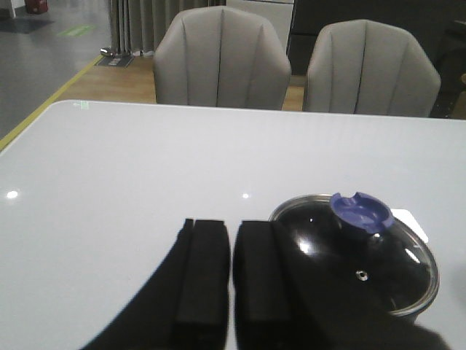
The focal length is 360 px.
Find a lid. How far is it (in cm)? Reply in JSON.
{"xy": [390, 265], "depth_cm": 34.7}
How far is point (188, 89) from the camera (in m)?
1.311
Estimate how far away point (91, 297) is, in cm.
39.8
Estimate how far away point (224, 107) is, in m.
1.378
